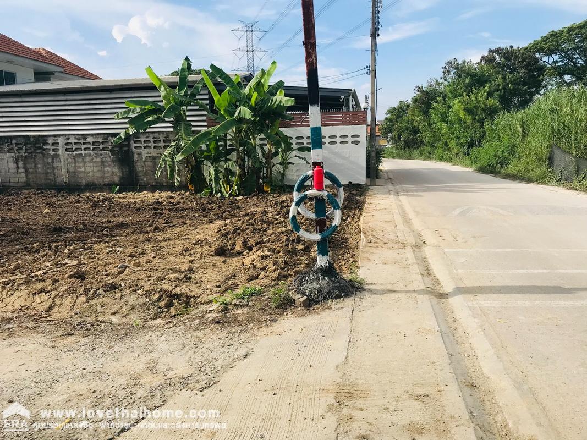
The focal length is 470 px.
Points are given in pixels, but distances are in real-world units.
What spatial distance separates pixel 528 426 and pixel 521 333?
144 centimetres

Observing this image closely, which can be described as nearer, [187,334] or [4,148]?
[187,334]

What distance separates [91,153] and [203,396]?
13.8 metres

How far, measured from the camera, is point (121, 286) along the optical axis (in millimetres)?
5340

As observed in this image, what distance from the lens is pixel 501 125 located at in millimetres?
23109

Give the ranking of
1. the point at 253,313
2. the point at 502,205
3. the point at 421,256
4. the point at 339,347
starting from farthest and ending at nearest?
the point at 502,205 → the point at 421,256 → the point at 253,313 → the point at 339,347

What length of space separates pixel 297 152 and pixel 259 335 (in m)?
11.3

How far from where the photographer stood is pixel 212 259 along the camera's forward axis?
649 cm

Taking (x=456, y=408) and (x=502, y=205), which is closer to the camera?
(x=456, y=408)

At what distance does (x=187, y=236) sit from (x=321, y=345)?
15.8 feet

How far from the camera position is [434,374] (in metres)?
3.32

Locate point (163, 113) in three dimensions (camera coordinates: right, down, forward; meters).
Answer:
(-3.56, -2.91, 12.87)

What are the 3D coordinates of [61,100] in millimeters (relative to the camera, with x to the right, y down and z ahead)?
(-7668, -3952, 15562)

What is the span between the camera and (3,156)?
1555cm

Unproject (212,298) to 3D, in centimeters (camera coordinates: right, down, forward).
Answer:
(-86, 83, 497)

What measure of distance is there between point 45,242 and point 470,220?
25.2ft

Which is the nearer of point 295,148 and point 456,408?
point 456,408

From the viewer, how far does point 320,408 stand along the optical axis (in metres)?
2.92

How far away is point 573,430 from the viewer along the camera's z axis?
8.95 ft

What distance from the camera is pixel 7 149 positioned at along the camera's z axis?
15.5 meters

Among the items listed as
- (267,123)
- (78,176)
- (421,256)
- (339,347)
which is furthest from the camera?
(78,176)

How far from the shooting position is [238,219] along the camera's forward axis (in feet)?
31.0

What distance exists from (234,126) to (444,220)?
5815 mm
